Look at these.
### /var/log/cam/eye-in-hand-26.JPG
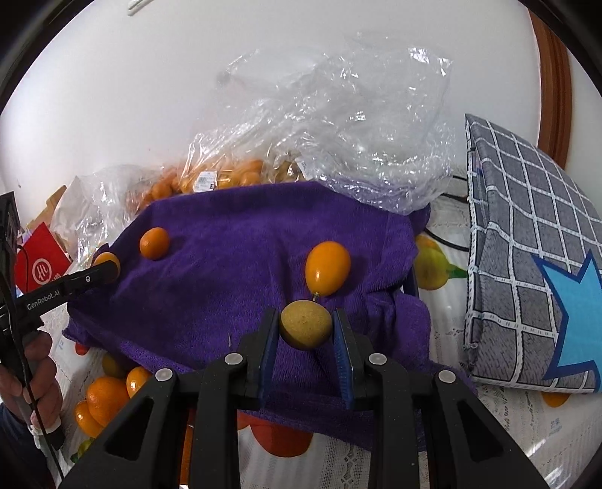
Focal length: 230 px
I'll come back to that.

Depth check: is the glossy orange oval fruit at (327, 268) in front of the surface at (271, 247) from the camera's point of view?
Yes
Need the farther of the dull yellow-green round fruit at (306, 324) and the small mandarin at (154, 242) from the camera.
The small mandarin
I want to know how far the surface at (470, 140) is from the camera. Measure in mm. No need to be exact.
About 210 millimeters
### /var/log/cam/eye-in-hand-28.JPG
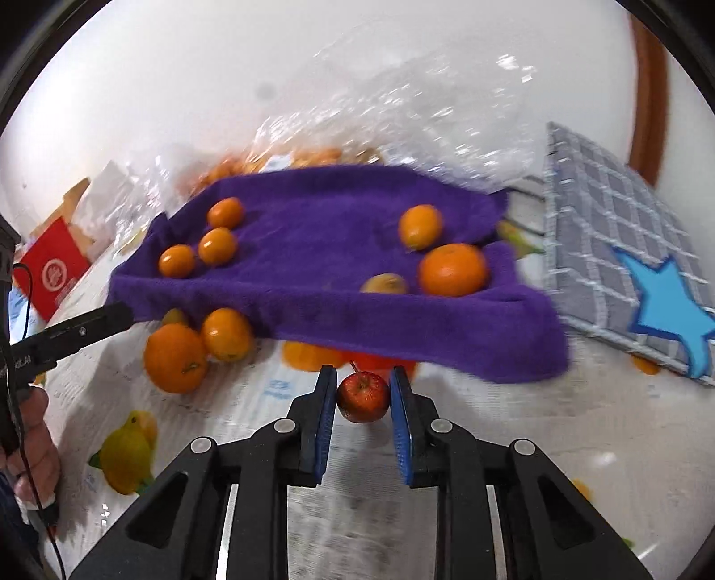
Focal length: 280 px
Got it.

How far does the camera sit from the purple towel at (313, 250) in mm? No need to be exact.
About 224 millimeters
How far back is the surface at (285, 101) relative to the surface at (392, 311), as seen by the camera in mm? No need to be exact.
About 203 millimeters
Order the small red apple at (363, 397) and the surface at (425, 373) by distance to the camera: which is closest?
The small red apple at (363, 397)
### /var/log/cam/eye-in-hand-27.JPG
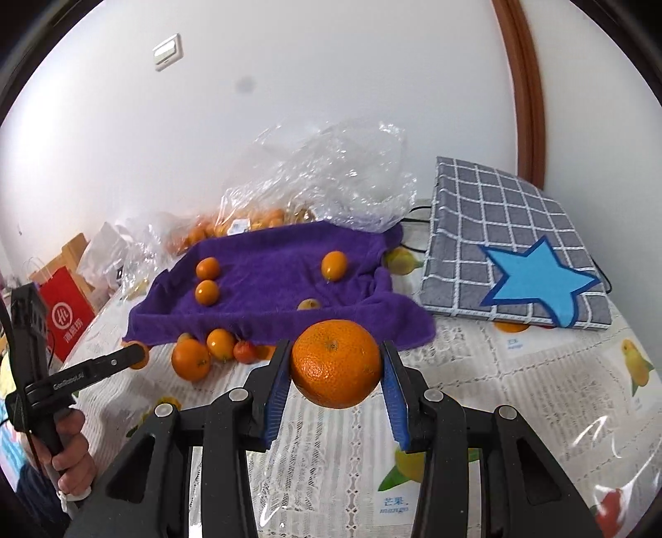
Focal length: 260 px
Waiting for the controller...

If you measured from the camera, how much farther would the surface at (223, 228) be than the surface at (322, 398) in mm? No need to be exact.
About 407 millimeters
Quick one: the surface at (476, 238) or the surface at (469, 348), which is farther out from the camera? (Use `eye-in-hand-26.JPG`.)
The surface at (476, 238)
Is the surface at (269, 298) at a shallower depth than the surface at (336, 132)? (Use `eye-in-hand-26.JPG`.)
Yes
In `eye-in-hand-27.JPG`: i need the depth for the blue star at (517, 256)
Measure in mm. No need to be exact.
About 255 millimeters
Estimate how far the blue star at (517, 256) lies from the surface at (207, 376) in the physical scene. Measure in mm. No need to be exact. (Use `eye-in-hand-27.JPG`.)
About 379 millimeters
